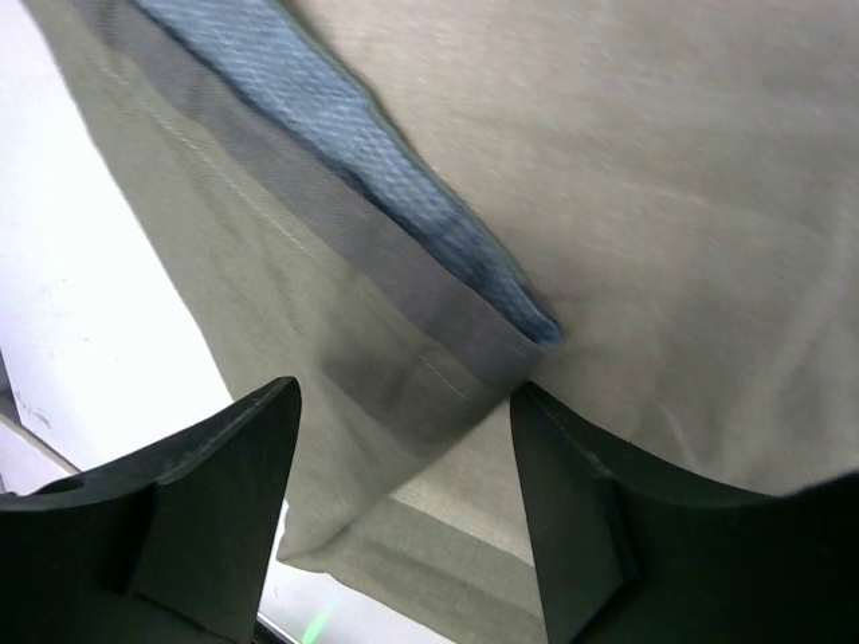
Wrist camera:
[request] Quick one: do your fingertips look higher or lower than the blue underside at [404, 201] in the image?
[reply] Lower.
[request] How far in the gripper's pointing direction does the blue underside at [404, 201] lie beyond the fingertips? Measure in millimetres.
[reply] 30 millimetres.
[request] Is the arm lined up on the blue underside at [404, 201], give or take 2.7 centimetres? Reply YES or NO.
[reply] NO
